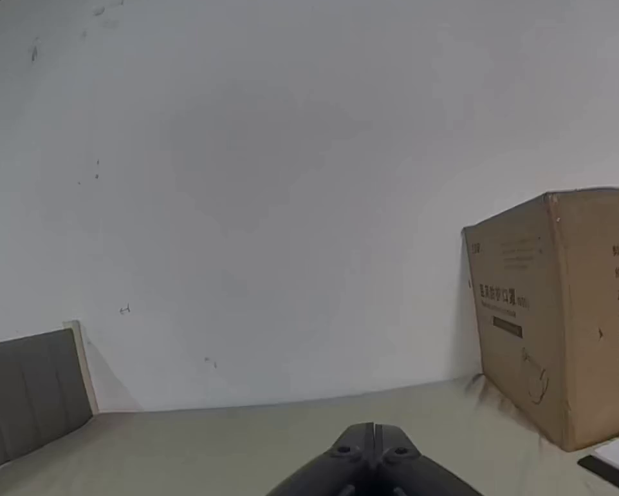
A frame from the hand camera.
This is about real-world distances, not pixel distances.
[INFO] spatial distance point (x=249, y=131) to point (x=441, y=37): 31.3 inches
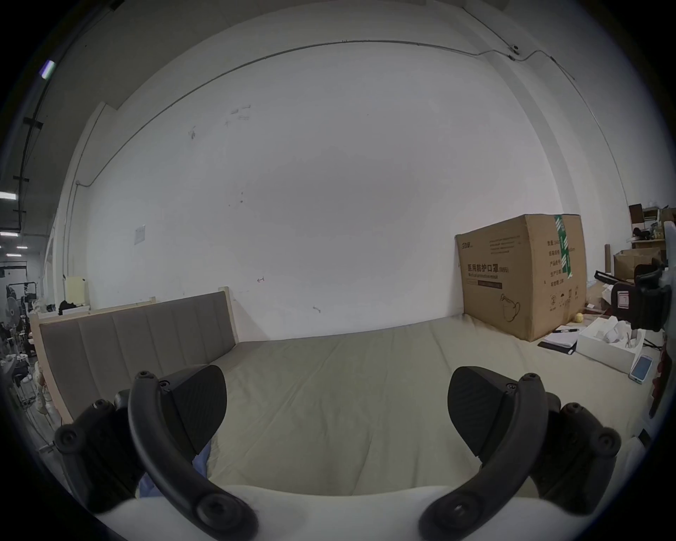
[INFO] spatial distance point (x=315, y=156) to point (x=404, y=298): 41.9 inches
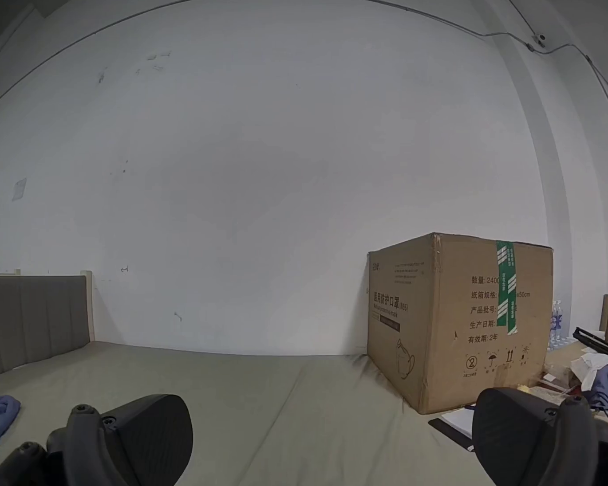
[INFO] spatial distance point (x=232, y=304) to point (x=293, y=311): 11.3 inches
